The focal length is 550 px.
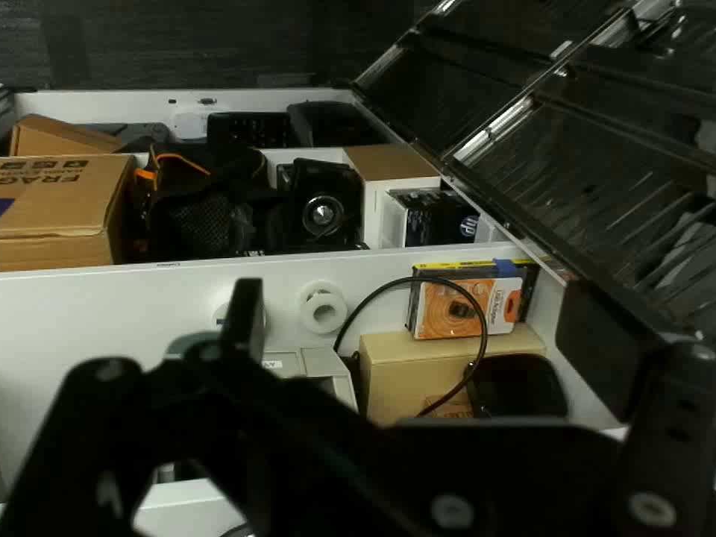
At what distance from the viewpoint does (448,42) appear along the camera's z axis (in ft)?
3.713

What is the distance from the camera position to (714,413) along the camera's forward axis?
9.4 centimetres

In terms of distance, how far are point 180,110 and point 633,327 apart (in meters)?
1.282

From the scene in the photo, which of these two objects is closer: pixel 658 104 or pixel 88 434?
pixel 88 434

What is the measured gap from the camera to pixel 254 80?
1.387m

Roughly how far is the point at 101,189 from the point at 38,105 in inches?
25.55

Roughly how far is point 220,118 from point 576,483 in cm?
108.6

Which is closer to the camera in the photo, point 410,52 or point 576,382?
point 576,382

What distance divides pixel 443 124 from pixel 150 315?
58.4 centimetres

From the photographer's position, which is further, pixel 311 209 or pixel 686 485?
pixel 311 209

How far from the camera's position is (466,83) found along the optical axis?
98.2 centimetres

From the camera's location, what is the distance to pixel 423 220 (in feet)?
2.571

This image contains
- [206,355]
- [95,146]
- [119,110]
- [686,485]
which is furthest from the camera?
[119,110]

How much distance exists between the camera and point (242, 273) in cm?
60.9

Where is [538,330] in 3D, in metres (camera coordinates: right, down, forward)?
(0.223, 0.077, 0.701)

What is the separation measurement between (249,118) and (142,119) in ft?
1.122

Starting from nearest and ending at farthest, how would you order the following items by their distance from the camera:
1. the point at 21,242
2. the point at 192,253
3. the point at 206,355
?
the point at 206,355
the point at 21,242
the point at 192,253

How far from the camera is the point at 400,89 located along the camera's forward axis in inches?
46.01

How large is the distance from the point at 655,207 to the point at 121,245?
628 mm

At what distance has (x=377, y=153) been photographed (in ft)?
3.130

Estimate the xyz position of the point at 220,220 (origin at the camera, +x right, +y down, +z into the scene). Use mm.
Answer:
(-198, -69, 772)

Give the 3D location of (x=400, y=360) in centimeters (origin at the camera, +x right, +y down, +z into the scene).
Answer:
(4.8, 10.8, 64.6)

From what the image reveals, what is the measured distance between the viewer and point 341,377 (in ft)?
1.966
